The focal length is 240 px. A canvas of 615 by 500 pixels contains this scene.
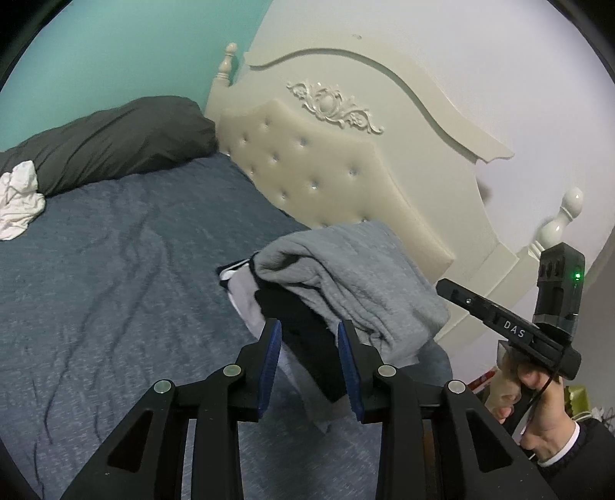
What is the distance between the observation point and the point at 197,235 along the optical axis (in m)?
0.599

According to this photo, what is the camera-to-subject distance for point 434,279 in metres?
0.548

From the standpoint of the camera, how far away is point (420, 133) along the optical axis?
0.463 m

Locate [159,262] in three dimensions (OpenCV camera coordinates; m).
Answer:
(-0.361, 0.005, 0.489)

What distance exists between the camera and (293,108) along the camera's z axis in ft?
2.192

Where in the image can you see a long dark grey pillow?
(112, 142)

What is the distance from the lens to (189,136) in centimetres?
74.5

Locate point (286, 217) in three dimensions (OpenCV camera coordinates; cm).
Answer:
(-7.4, -14.4, 78.3)

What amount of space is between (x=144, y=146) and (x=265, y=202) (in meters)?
0.520

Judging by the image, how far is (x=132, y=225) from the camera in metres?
0.523

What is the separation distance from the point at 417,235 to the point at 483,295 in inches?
9.31

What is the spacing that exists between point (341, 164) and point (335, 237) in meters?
0.353

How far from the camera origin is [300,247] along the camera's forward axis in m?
0.325

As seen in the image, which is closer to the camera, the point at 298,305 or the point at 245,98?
the point at 298,305

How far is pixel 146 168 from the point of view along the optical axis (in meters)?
0.686

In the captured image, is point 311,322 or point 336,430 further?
point 336,430

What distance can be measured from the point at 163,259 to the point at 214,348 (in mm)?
265
